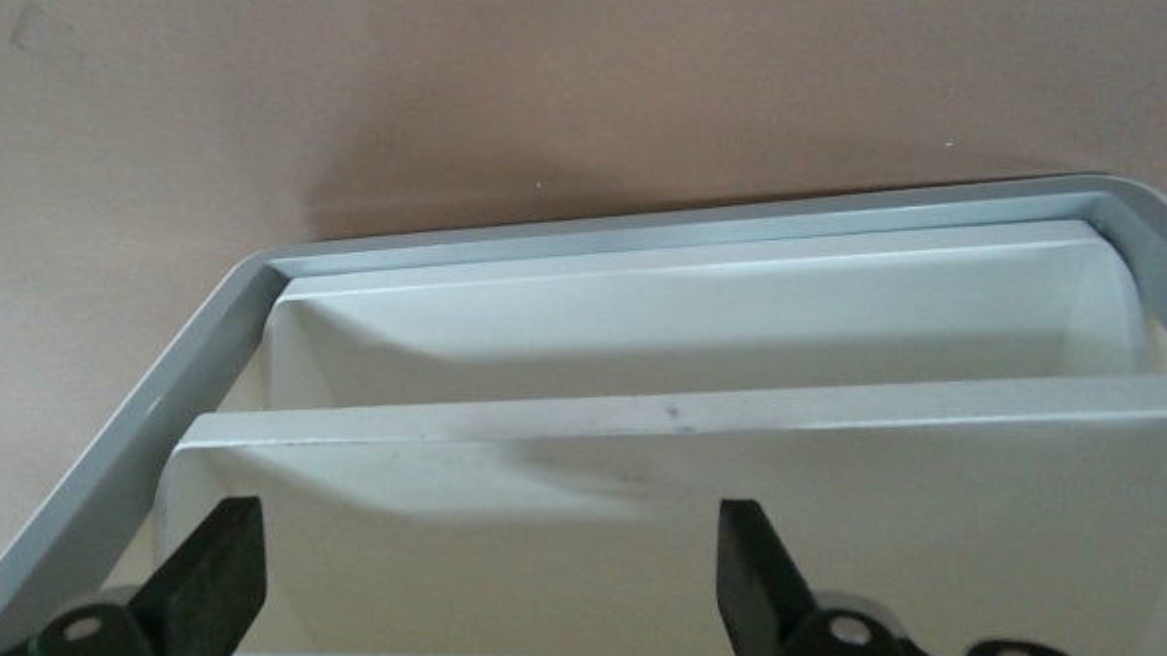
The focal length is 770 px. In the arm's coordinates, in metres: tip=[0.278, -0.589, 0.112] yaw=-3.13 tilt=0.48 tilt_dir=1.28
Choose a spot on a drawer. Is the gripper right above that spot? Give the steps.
Drawer: at (694, 446)
Where the gripper would land: (490, 544)
Error right in the image ≈ 0.042 m
Error up in the image ≈ 0.010 m
Image right, in the arm's axes = (cos(yaw), sin(yaw)) = (cos(-3.13), sin(-3.13)) = (-1.000, -0.012)
Image up, in the arm's axes = (-sin(yaw), cos(yaw)) = (0.012, -1.000)
Move = error right × image right + error up × image up = 0.042 × (-1.000, -0.012) + 0.010 × (0.012, -1.000) = (-0.042, -0.011) m
New position = tip + move = (0.278, -0.589) + (-0.042, -0.011) = (0.236, -0.600) m
Length of the move = √((-0.042)² + (-0.011)²) = 0.043 m
Lined up (within 0.02 m)? 0.043 ≥ 0.02, so no
